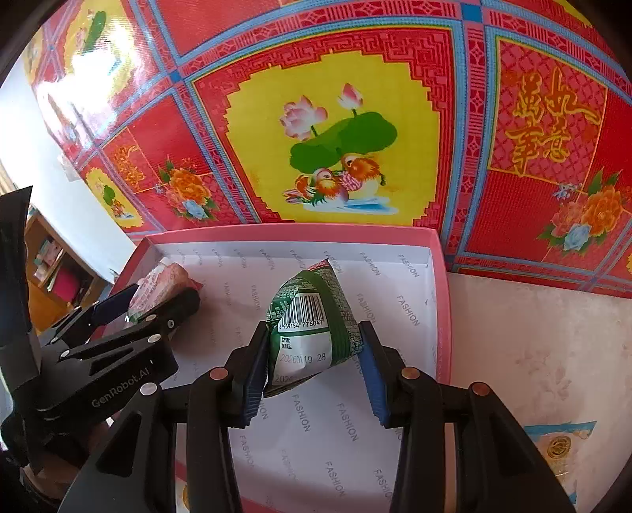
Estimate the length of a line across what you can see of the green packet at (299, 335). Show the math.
Actual span ≈ 4.0 cm
Edges: (278, 291), (318, 373)
Span in the image = √((318 − 278)² + (373 − 291)²) = 91 px
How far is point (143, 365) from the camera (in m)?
0.083
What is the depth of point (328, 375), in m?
0.128
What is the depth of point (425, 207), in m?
0.124
